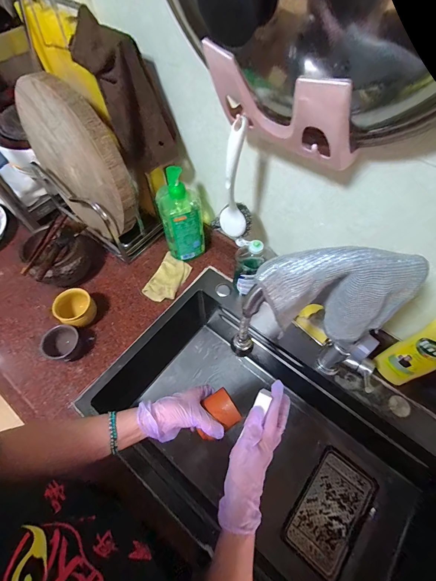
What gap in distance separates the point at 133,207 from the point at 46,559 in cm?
56.6

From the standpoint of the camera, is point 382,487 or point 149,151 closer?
point 149,151

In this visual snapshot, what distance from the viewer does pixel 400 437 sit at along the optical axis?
724 mm

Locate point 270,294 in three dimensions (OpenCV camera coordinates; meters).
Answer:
(0.055, 0.004, 0.300)

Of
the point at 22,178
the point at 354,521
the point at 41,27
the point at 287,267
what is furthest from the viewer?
the point at 22,178

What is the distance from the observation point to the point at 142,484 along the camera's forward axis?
525 mm

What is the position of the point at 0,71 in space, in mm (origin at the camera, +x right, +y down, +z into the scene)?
(-606, -613, 791)

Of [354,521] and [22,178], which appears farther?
[22,178]

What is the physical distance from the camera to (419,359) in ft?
1.645

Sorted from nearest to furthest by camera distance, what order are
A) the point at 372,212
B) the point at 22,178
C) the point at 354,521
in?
the point at 372,212
the point at 354,521
the point at 22,178

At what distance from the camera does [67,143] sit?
0.564 m

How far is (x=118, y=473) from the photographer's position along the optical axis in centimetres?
52.5

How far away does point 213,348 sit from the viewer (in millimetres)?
845

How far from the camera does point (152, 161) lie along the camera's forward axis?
0.605 metres

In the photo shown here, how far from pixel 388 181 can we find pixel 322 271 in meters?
0.207

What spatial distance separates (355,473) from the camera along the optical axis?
69.2 centimetres

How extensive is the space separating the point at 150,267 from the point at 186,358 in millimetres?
286

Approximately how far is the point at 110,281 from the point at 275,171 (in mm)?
484

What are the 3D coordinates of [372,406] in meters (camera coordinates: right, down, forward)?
(0.325, 0.245, 0.597)

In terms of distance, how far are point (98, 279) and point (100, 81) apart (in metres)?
0.426

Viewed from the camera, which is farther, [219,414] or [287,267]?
[219,414]

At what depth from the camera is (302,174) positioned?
0.463m

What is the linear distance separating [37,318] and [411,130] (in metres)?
0.787
